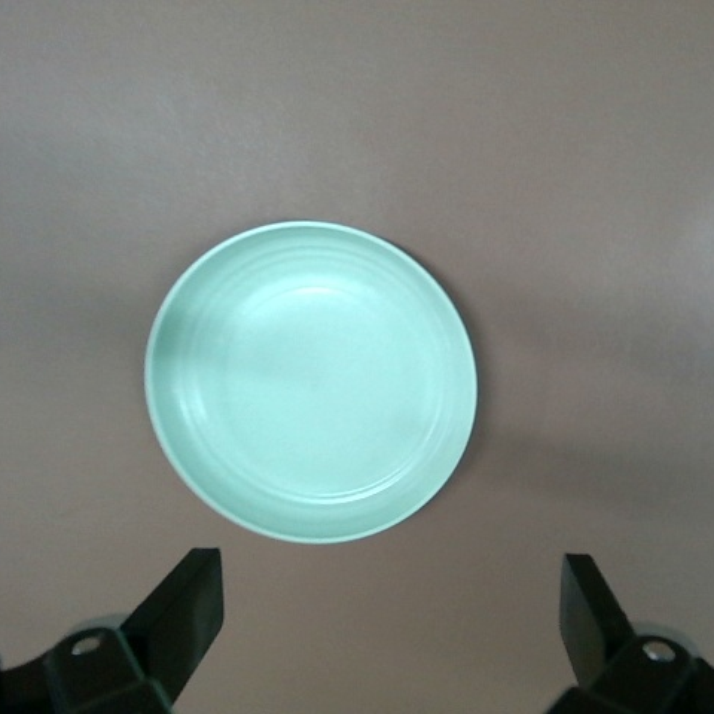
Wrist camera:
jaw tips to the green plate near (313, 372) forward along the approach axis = 208 mm.
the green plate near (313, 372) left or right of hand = Left.
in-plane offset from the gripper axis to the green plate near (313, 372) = 64 mm left and 38 mm up.
